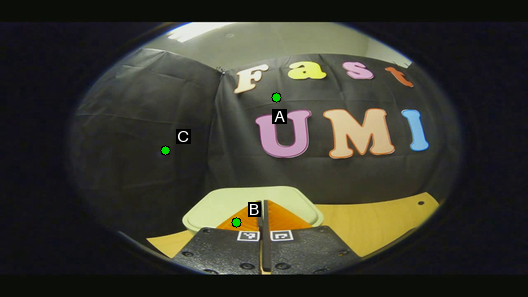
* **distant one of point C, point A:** point A
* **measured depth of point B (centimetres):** 9.3
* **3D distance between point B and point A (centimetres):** 72.3
